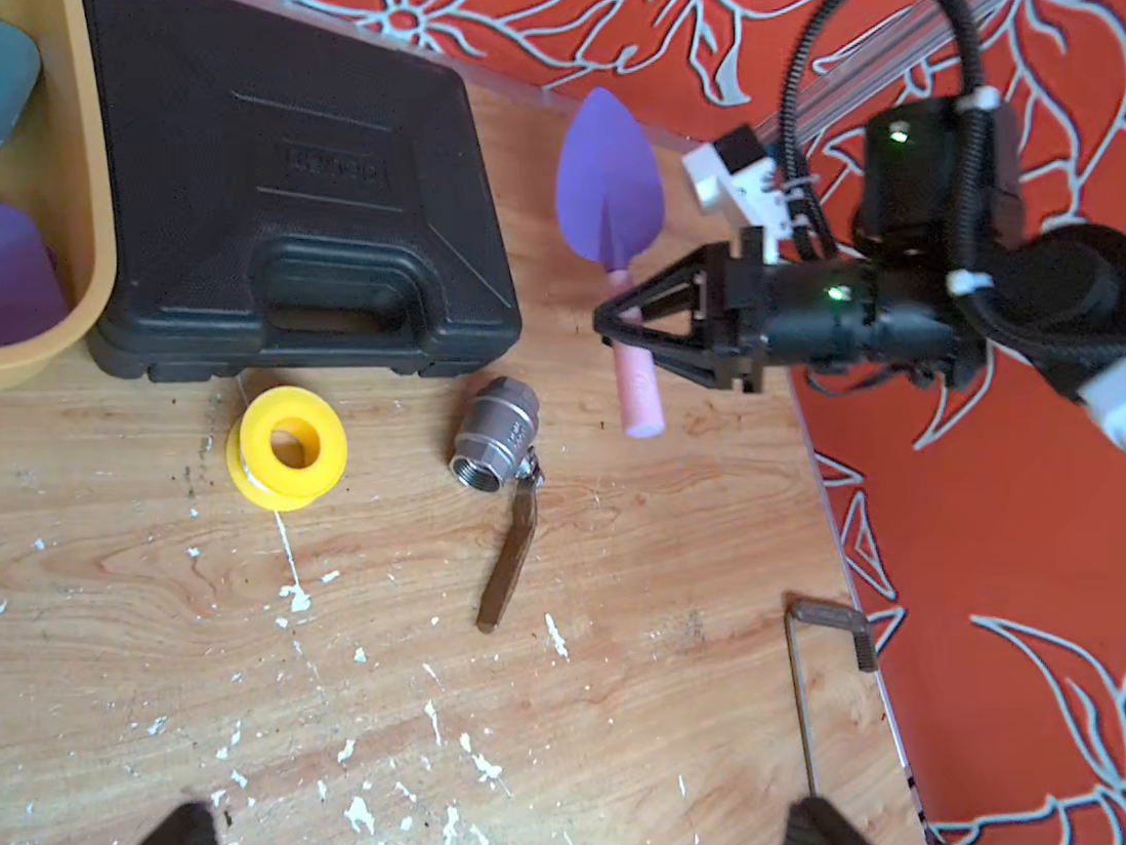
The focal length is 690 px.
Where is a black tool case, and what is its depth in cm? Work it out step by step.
Position in the image: (310, 243)
Edge pixels: (294, 18), (305, 365)
Span in the image = sqrt((305 - 294)^2 + (365 - 18)^2) = 347 px
Real span ≈ 18.8 cm
Distance from the camera = focal length * real span / span in the image = 690 * 18.8 / 347 = 37.4 cm
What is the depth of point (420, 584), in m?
0.408
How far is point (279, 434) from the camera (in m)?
0.379
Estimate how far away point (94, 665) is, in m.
0.305
